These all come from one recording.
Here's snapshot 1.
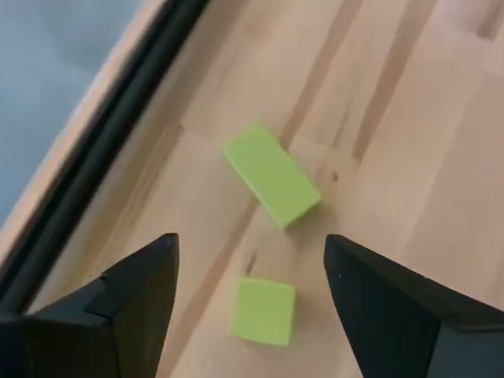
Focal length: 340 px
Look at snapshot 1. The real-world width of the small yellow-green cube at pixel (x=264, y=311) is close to 3 centimeters.
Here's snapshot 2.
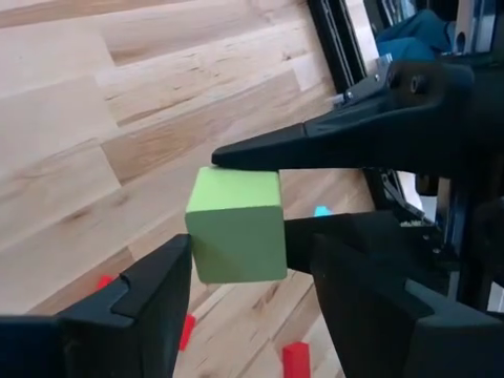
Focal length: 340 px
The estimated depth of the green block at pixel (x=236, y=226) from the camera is 11 centimeters.
